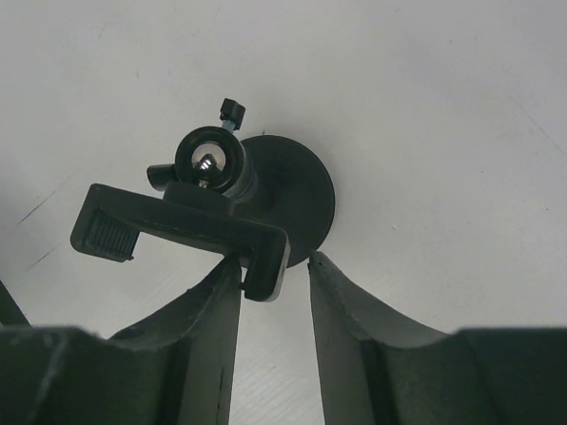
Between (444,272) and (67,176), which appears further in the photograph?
(67,176)

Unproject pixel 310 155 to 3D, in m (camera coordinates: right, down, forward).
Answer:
(0.022, -0.047, 0.305)

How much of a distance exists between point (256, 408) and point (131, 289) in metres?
0.146

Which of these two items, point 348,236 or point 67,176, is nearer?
point 348,236

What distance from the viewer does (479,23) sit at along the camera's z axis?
309mm

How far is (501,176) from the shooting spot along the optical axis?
0.977 feet

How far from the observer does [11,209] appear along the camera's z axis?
336 millimetres

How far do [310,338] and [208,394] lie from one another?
0.238 m

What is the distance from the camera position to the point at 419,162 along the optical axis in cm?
30.5

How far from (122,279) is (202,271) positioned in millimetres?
73

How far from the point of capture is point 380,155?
12.14 inches

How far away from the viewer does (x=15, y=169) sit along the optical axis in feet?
1.110

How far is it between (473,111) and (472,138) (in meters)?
0.022

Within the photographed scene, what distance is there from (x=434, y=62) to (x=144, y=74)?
0.829 ft

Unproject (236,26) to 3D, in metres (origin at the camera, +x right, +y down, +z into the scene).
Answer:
(-0.042, -0.165, 0.329)

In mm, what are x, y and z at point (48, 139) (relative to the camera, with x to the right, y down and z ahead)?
(-218, -68, 338)

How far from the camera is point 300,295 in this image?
0.305 m

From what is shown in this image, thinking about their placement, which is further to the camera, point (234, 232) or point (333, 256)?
point (333, 256)

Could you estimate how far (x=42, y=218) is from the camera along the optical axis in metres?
0.332

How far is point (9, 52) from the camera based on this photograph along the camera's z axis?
34.8 centimetres

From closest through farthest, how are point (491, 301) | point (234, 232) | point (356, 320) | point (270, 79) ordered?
point (356, 320), point (234, 232), point (491, 301), point (270, 79)

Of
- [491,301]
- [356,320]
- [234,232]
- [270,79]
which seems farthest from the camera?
[270,79]

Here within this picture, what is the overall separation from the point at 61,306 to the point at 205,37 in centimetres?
27.3
